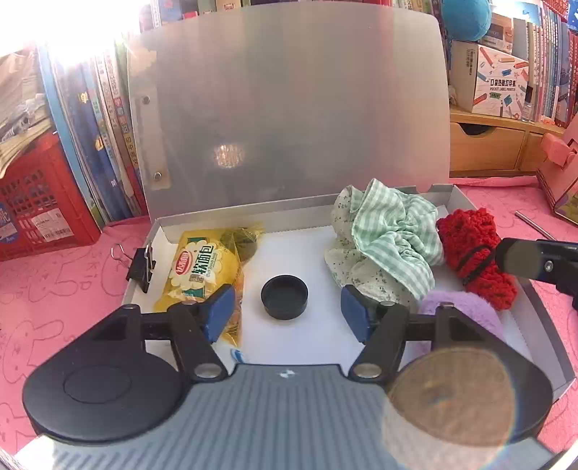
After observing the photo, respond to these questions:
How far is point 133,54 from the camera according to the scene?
0.187 meters

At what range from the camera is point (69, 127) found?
197 mm

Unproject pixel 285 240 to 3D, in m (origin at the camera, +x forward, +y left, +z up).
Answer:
(0.241, 0.003, -0.012)

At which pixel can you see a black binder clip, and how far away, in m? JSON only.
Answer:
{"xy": [139, 264], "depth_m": 0.187}

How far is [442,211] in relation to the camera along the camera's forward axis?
247 mm

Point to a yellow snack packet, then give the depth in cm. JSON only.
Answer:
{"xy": [202, 268], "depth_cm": 16.2}

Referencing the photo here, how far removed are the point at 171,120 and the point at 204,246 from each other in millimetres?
128

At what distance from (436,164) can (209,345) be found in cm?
27.3

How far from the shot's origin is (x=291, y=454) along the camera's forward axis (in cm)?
3.6

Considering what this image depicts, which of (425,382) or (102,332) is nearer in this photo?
(425,382)

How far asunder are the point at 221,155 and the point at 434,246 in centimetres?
19.8

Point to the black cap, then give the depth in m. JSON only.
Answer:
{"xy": [284, 297], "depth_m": 0.190}

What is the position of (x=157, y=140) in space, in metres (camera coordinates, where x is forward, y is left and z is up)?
(0.221, 0.122, 0.080)

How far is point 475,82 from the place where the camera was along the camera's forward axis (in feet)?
0.795

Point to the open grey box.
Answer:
(542, 325)

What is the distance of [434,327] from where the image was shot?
7.8 cm

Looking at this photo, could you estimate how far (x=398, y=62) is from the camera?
0.212m

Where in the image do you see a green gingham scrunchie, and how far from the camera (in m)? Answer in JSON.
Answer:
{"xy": [390, 242], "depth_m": 0.170}

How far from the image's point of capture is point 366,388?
2.06 inches

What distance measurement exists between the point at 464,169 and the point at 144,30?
413 mm

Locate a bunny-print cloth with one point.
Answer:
[54, 297]

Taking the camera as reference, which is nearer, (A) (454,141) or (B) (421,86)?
(B) (421,86)
